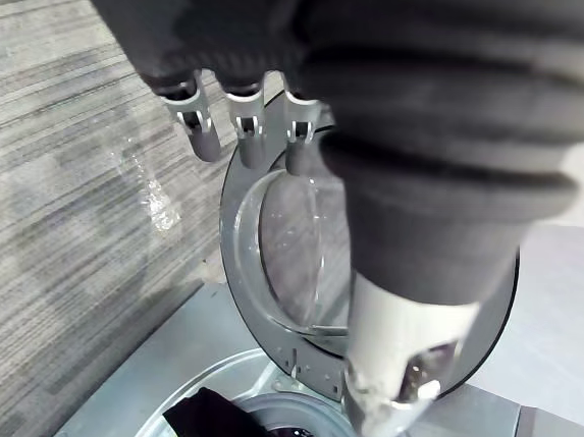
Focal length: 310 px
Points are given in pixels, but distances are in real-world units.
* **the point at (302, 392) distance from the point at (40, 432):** 47.4cm
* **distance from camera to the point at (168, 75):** 7.8cm
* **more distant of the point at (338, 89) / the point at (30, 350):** the point at (30, 350)
